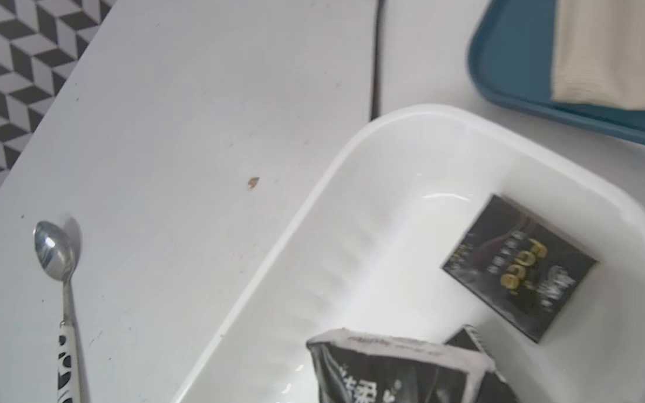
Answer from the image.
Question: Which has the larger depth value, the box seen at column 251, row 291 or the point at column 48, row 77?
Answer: the point at column 48, row 77

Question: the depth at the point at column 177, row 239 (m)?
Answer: 0.331m

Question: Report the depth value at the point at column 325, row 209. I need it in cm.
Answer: 19.9cm

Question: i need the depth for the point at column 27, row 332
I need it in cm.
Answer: 38.3cm

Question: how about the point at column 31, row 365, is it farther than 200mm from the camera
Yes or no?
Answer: yes

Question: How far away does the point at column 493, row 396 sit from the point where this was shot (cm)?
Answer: 15.4cm

